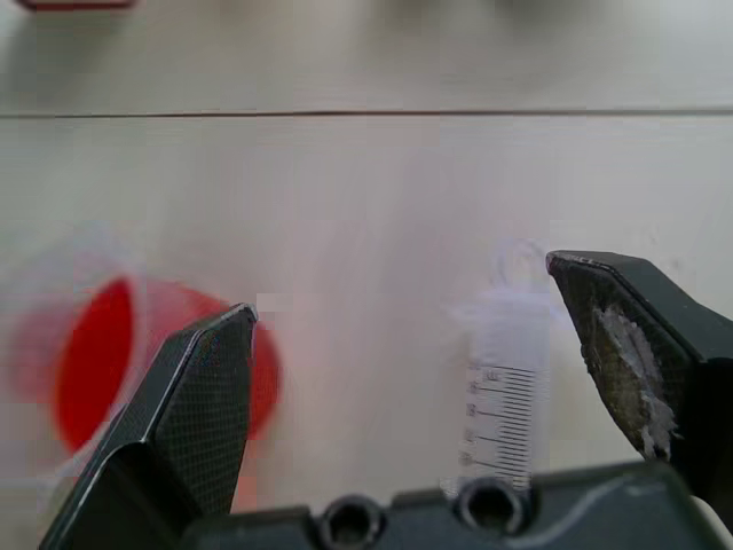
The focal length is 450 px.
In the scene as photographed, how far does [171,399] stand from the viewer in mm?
65

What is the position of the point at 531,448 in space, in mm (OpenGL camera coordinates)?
(63, -64, -165)

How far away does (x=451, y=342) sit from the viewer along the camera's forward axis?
0.192 metres

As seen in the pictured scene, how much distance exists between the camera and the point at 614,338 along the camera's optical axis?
7.5 centimetres

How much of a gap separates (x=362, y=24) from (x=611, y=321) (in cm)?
26.2

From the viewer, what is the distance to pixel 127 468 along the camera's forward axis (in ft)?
0.194

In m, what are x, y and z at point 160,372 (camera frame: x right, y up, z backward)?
(-0.031, -0.015, -0.070)

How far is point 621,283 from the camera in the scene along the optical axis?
7.3 centimetres

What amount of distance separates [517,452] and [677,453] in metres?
0.112

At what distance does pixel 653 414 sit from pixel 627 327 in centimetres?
1.3

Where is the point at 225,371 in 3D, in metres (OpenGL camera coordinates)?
(-0.025, -0.018, -0.082)

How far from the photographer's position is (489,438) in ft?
0.564

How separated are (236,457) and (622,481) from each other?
2.36 inches

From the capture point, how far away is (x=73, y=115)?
1.061 feet

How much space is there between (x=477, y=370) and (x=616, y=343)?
112 mm

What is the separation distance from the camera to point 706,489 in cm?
6.1

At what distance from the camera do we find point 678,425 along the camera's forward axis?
0.062 meters

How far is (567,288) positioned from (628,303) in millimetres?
25
